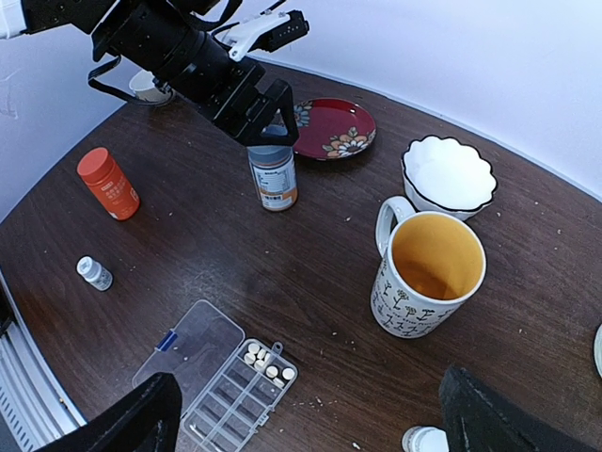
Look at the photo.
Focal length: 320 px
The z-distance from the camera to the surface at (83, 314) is 13.7 in.
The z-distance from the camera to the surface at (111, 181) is 14.8 in.
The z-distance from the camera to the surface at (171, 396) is 3.2 in.
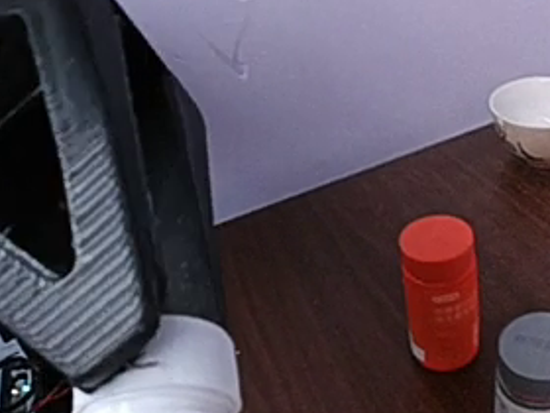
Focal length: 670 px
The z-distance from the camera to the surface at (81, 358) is 3.5 in.
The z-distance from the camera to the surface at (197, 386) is 3.4 in.
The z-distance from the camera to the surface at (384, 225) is 25.8 in.
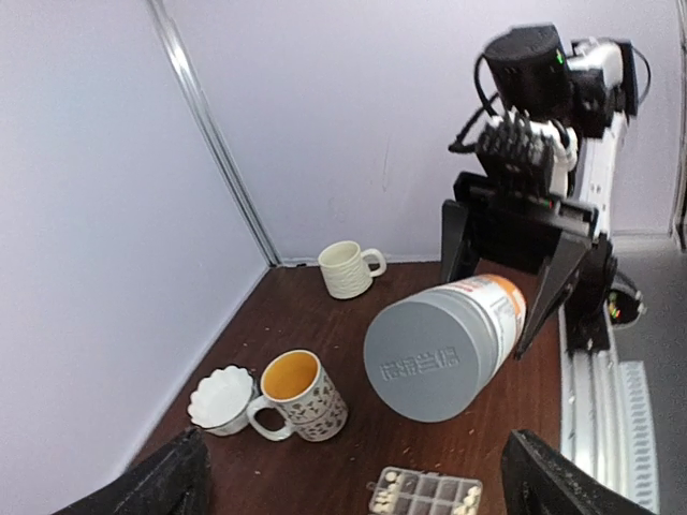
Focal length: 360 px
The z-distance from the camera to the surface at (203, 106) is 30.9 in.
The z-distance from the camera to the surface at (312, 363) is 19.1 in.
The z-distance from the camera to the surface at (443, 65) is 22.5 in.
